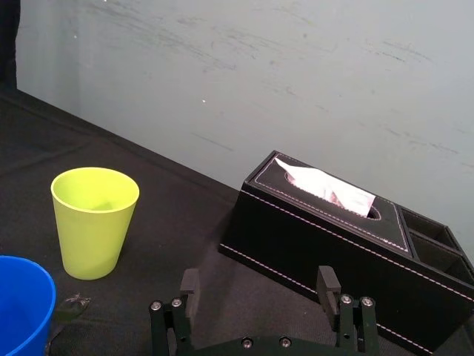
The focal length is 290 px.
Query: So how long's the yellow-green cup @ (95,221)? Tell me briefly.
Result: Maybe 9.6 cm.
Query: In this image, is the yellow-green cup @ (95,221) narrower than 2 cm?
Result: No
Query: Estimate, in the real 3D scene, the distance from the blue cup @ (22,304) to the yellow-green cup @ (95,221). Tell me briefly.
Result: Roughly 6.5 cm in a straight line.
